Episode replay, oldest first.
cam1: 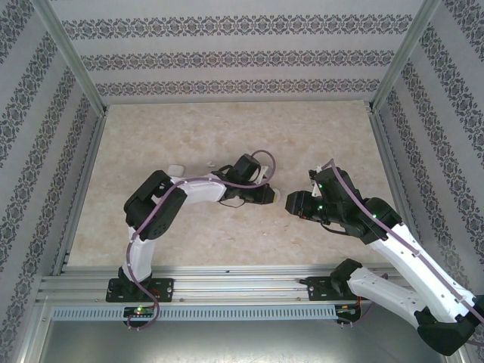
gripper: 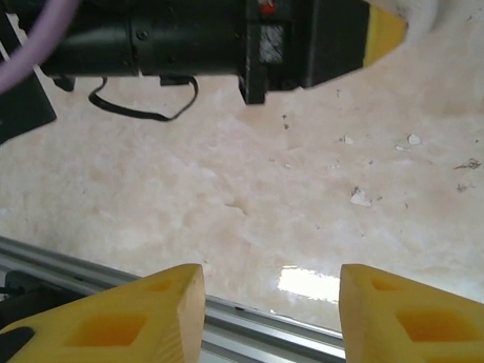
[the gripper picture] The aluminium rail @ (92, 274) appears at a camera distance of 46.8 cm.
